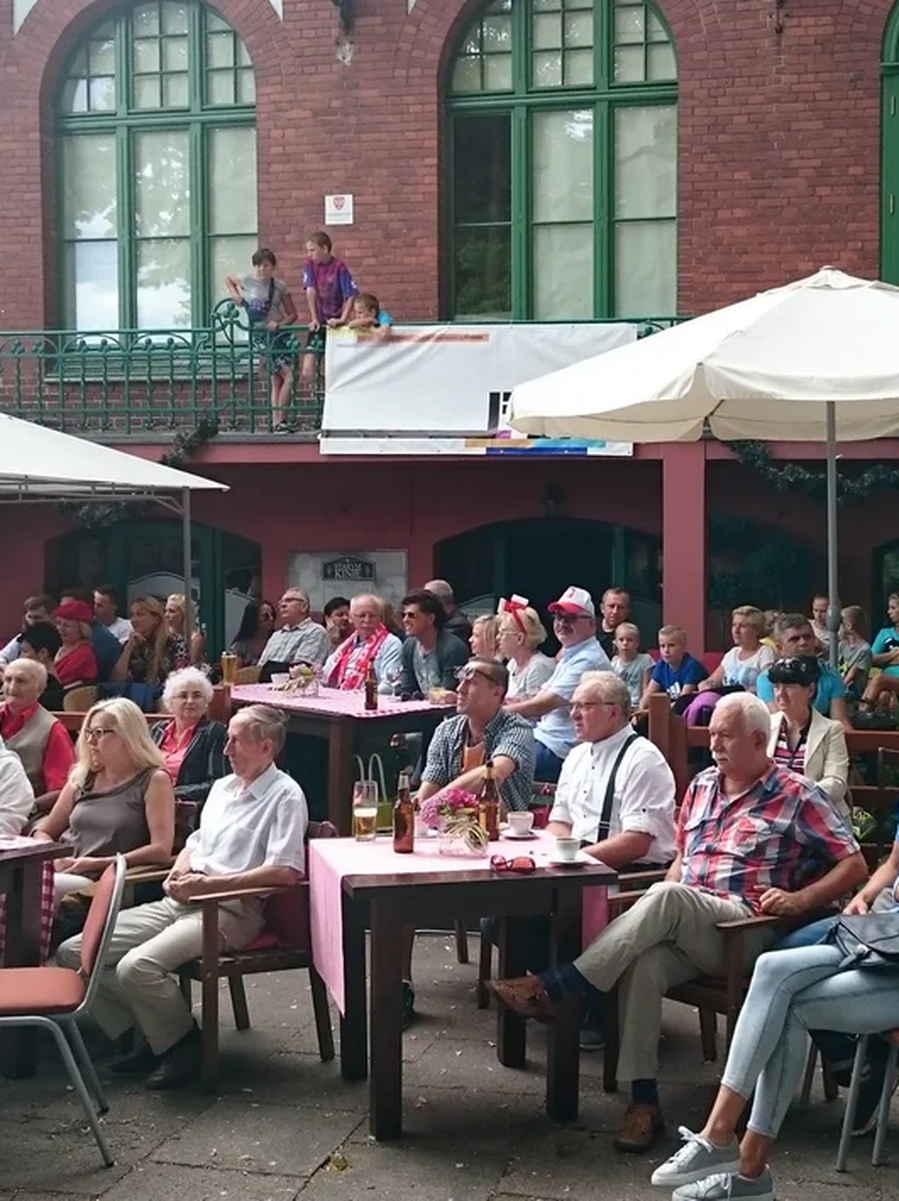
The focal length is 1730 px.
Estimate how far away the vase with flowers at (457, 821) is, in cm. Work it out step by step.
Edge pixels: (419, 821), (481, 821)
Real size ~ 21.5 cm
Size in the image = 481 - 419 = 62 px
Depth = focal length * real size / size in the image = 1730 * 21.5 / 62 = 599.9 cm
